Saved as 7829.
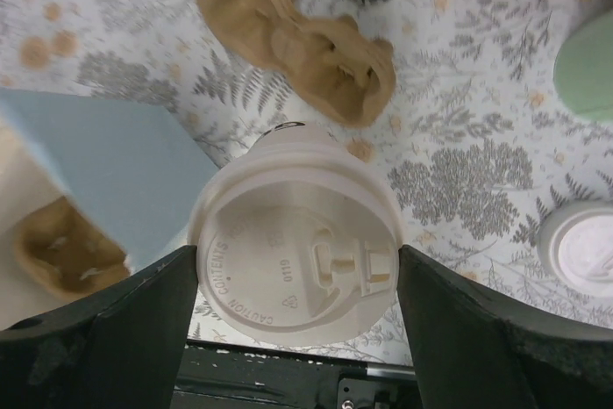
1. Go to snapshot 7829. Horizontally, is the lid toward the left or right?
right
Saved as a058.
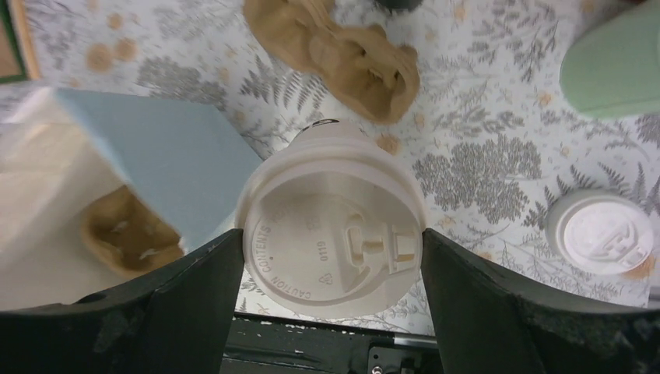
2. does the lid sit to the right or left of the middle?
right
